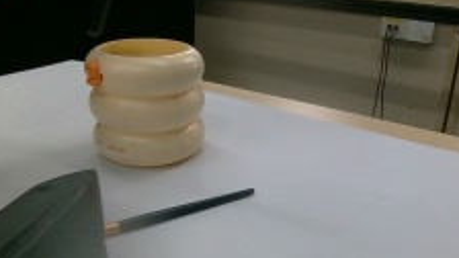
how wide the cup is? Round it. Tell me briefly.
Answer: Something like 10 centimetres.
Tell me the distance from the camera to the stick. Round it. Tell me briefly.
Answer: Around 33 centimetres.
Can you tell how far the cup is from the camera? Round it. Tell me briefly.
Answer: Around 37 centimetres.
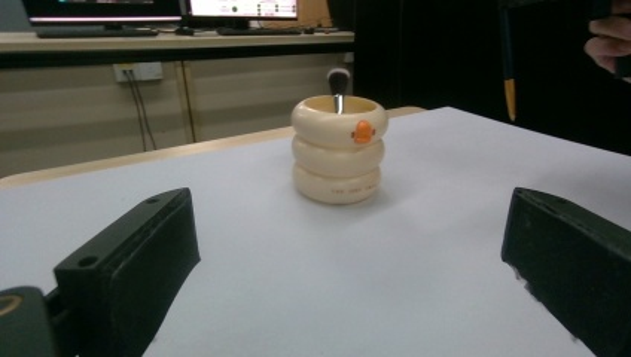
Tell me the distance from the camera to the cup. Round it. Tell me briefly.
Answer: Around 31 centimetres.
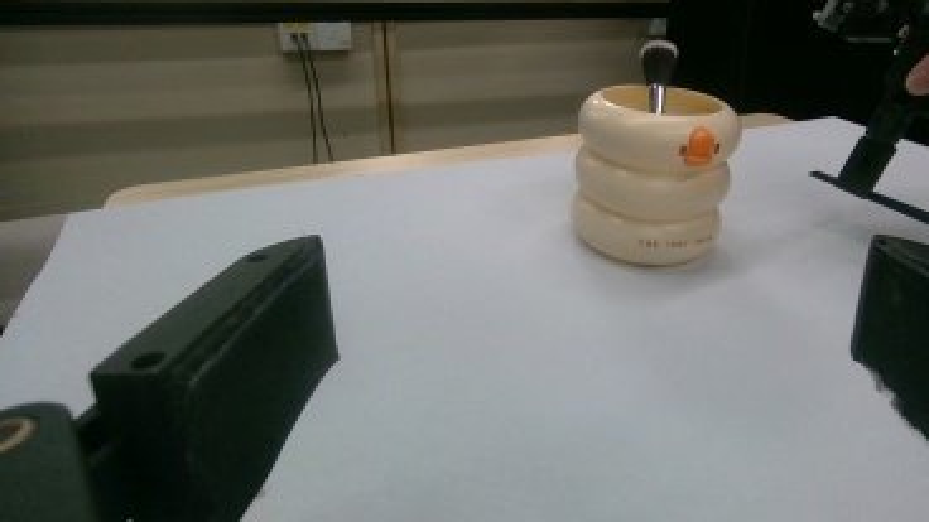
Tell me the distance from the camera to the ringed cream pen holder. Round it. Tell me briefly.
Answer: Around 32 centimetres.
